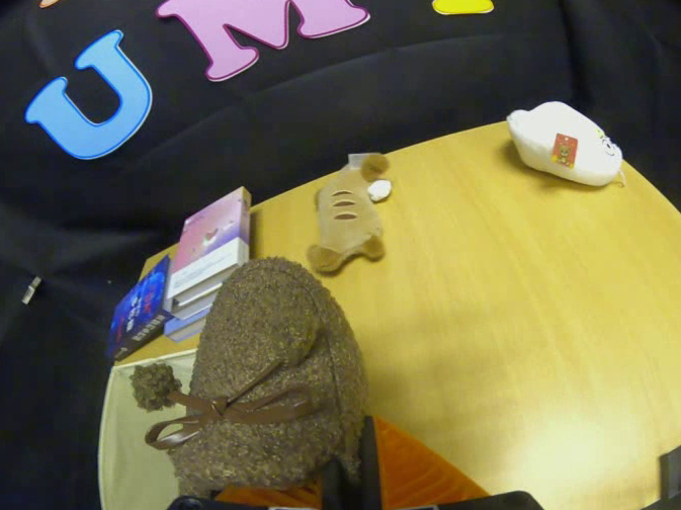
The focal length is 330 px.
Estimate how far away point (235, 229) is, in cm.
52.7
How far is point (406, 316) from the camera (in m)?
0.427
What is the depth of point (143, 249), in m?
0.858
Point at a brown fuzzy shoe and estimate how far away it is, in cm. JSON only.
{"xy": [274, 377], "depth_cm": 11.5}
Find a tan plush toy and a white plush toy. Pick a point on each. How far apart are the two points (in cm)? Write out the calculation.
Tan plush toy: pixel (347, 217), depth ≈ 49.1 cm
White plush toy: pixel (566, 145), depth ≈ 34.9 cm
Gap across the image ≈ 32.0 cm
Depth gap = 49.1 − 34.9 = 14.2 cm
Total distance = √(gap across the image² + depth gap²) = √(32.0² + 14.2²) = 35.0 cm
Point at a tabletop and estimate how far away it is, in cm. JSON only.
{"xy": [567, 347], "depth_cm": 31.4}
